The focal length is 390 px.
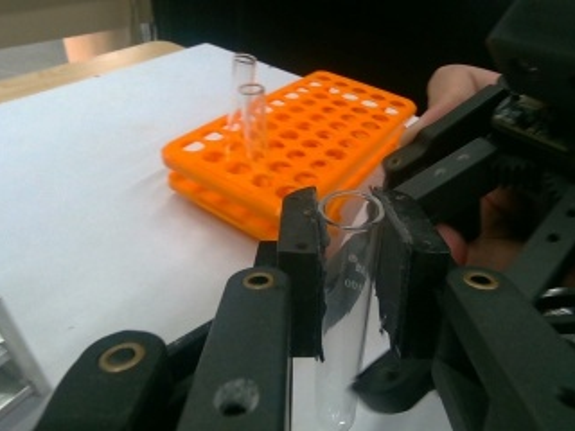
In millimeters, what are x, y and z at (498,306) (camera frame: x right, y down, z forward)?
(36, 16, 65)

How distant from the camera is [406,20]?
3.212 feet

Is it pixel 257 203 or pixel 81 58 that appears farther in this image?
pixel 81 58

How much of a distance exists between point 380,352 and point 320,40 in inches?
43.91

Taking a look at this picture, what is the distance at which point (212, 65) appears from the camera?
0.551 m

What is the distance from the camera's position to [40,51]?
2108 mm

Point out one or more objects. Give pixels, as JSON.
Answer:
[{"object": "clear glass test tube", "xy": [349, 297]}]

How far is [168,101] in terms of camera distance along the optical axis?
1.502 feet

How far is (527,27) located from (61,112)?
1.434ft

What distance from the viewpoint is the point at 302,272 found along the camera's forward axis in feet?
0.267

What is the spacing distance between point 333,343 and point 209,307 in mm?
160

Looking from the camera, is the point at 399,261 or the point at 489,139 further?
the point at 489,139

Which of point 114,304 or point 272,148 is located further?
point 272,148

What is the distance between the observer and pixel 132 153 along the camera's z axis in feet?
1.213

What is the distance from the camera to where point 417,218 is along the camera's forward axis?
0.090 metres

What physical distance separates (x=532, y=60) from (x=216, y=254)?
0.228 m

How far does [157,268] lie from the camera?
0.885ft

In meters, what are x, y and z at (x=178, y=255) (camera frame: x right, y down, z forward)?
(-0.077, 0.029, 0.280)
